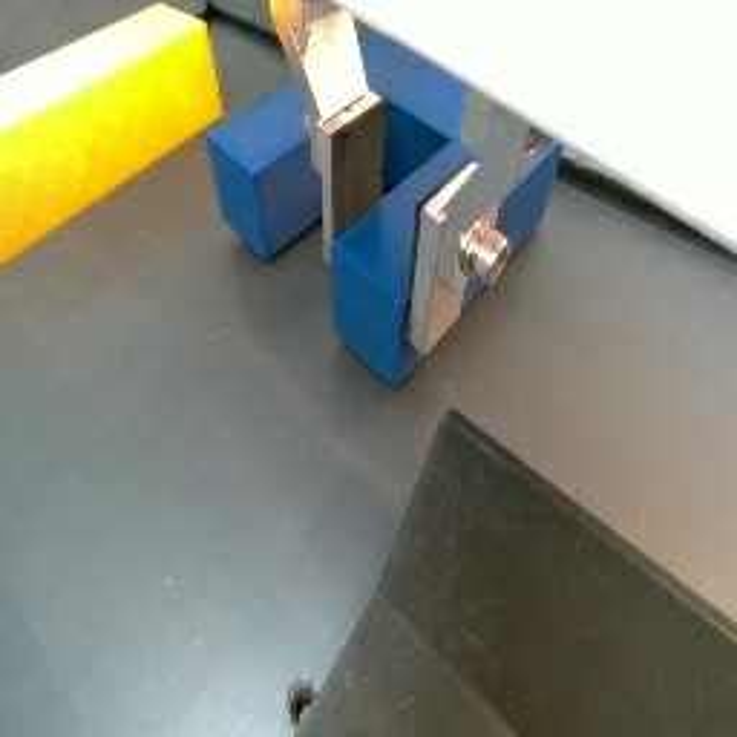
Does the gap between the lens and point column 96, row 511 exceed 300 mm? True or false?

false

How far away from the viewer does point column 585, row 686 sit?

About 93 mm.

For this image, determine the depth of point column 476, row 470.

About 102 mm from the camera.

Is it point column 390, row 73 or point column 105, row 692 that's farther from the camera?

Point column 390, row 73.

